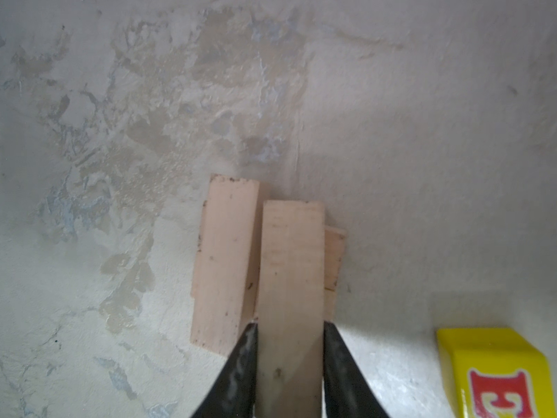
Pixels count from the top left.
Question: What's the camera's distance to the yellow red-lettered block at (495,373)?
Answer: ~0.080 m.

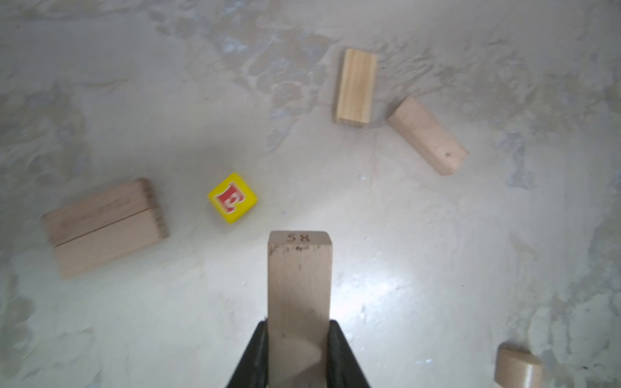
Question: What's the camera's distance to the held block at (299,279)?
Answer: ~0.081 m.

